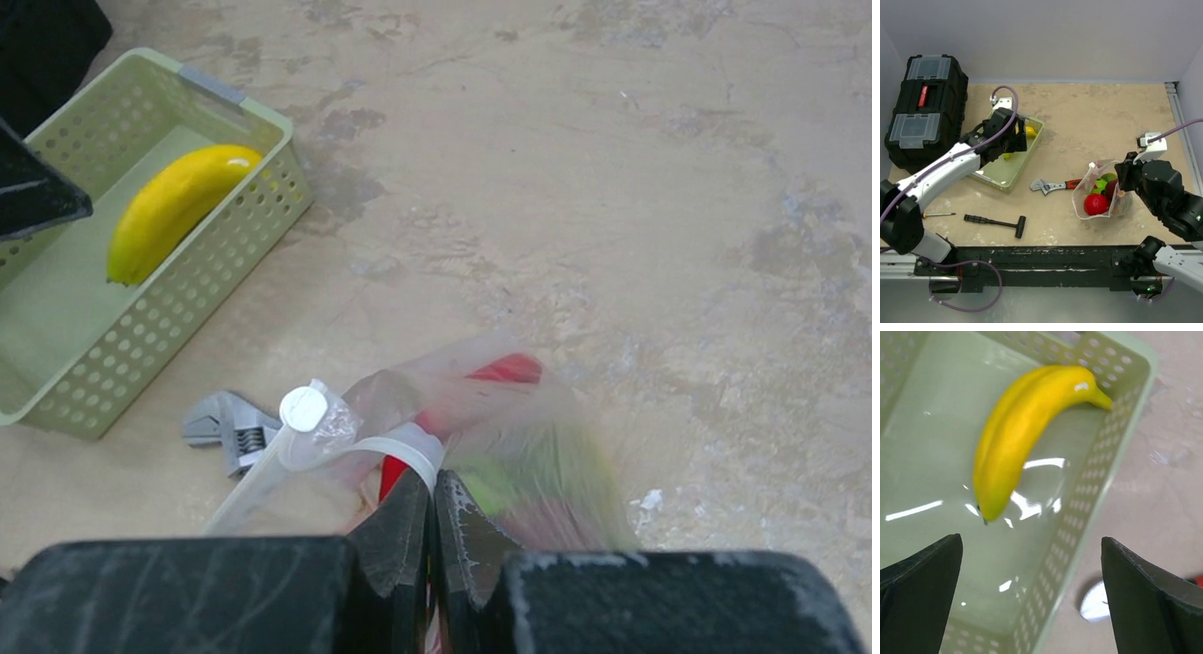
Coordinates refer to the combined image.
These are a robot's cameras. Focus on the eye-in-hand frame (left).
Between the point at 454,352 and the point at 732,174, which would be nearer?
the point at 454,352

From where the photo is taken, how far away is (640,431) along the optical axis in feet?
1.308

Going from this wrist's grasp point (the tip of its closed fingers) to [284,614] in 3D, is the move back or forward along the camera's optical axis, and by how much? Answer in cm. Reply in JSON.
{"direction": "back", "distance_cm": 11.5}

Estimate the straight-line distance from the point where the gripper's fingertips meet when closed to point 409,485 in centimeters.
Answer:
2.6

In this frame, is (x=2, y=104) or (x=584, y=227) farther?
(x=2, y=104)

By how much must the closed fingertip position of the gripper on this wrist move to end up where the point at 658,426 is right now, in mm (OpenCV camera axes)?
(152, 29, 253)

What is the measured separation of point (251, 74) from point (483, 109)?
0.824 ft

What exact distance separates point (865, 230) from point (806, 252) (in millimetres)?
49

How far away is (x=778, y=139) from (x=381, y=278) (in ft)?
1.134

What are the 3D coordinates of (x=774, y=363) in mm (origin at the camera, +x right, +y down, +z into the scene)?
(234, 26, 404)

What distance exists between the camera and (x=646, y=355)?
0.421m

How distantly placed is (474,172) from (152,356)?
0.990 feet

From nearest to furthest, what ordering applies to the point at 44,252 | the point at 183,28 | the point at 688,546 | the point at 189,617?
the point at 189,617
the point at 688,546
the point at 44,252
the point at 183,28

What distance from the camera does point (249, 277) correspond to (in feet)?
1.645

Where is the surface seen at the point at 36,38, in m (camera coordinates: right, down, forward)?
(-0.387, -0.280, 0.574)

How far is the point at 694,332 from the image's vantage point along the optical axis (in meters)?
0.423

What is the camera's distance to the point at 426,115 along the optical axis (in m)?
0.551

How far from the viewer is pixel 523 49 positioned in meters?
0.569

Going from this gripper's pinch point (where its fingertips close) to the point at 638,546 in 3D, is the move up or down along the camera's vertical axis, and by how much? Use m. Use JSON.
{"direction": "down", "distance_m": 0.100}

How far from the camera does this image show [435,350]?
446 millimetres

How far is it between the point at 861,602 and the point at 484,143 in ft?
1.401

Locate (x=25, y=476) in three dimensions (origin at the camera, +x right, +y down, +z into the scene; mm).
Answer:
(-318, 116, 454)

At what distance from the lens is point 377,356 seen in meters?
0.452

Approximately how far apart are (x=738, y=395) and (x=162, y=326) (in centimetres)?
41.7

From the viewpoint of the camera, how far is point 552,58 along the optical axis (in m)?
0.559

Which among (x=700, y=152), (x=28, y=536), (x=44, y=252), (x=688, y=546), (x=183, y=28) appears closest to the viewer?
(x=688, y=546)
